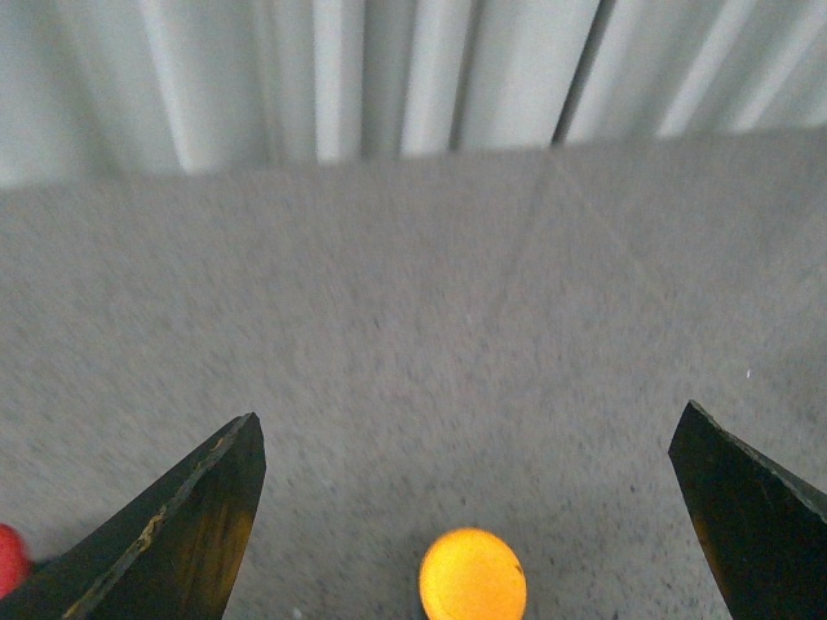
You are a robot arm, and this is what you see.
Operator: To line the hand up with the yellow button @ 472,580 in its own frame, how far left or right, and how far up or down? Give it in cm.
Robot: right by 1.1 centimetres, down by 9.5 centimetres
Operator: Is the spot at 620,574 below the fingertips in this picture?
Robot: yes
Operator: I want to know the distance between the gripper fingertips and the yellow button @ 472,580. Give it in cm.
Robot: 9.9 centimetres
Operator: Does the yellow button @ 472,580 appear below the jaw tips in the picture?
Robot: yes
